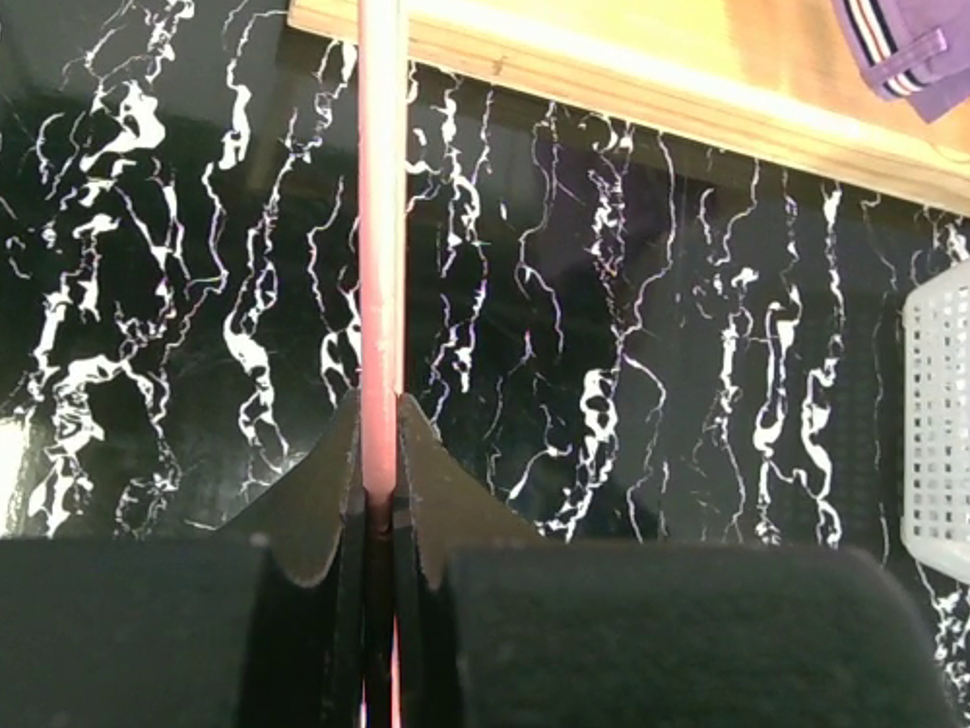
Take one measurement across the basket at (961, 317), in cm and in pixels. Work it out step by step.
Physical size ≈ 20.5 cm
Opposite edges: (958, 264), (958, 579)
Apparent size = 579 - 264 = 315 px
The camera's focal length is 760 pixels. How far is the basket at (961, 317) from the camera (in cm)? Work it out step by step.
Distance from the camera = focal length · physical size / apparent size = 760 · 20.5 / 315 = 49.5 cm
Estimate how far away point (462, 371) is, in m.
0.45
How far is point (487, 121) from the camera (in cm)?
48.1
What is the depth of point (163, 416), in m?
0.40
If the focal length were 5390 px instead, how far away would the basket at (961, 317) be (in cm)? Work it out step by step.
Distance from the camera = focal length · physical size / apparent size = 5390 · 20.5 / 315 = 350.8 cm
